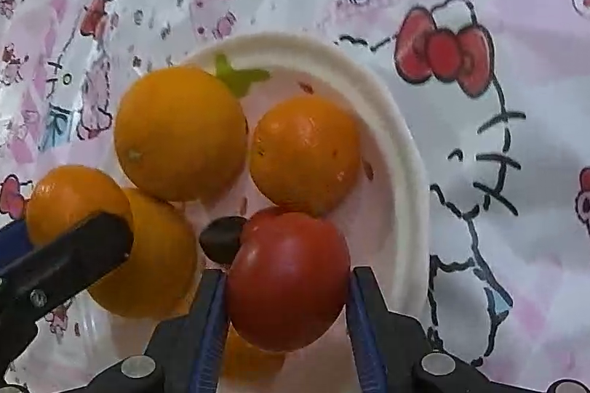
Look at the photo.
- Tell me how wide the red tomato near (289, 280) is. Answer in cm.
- 3.2 cm
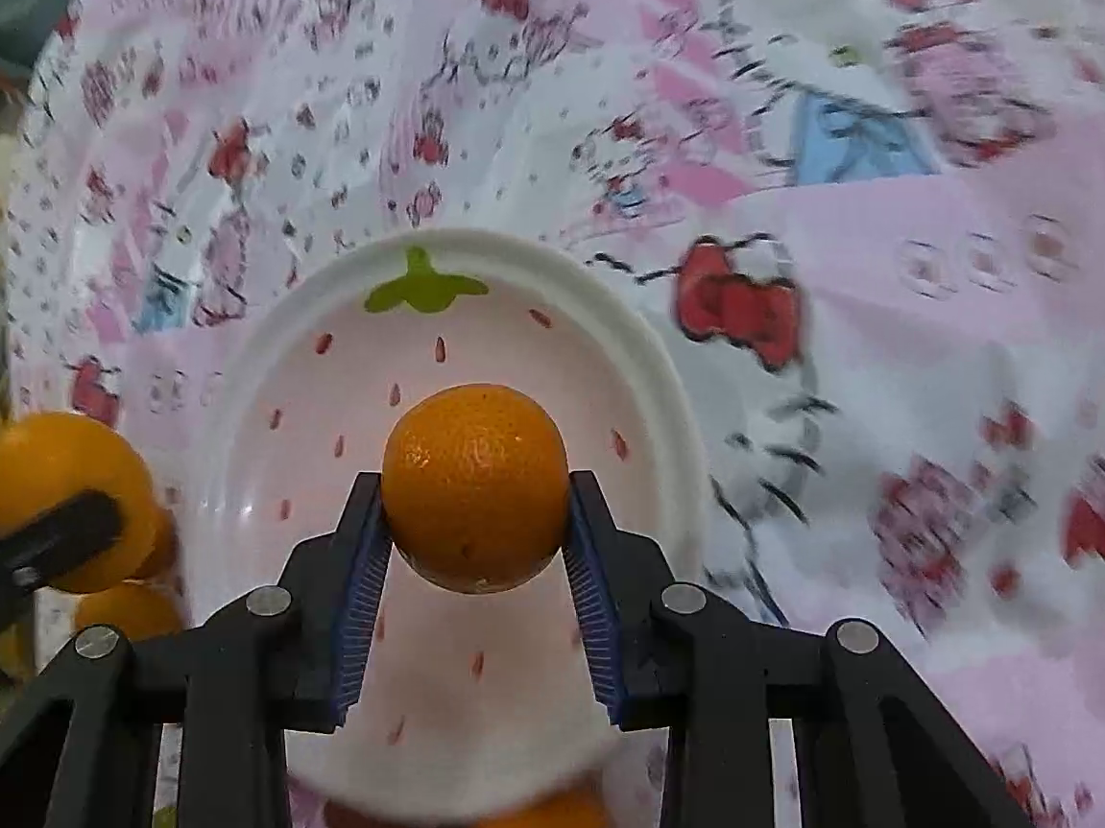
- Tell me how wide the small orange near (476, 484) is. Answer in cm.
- 3.5 cm
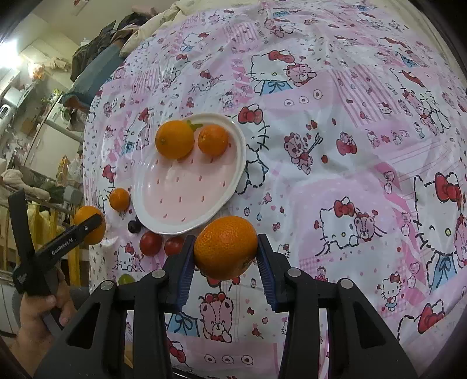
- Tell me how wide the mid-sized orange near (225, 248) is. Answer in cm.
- 4.2 cm
